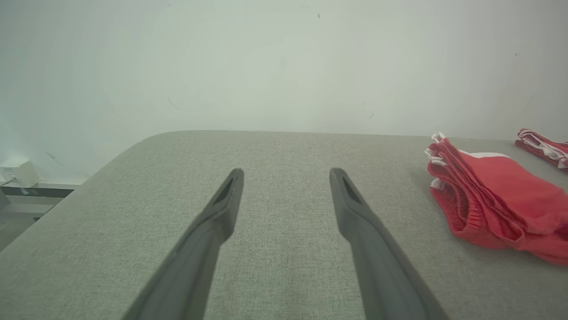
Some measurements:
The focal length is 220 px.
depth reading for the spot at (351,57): 571 millimeters
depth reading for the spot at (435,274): 205 millimeters
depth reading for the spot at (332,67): 582 millimeters
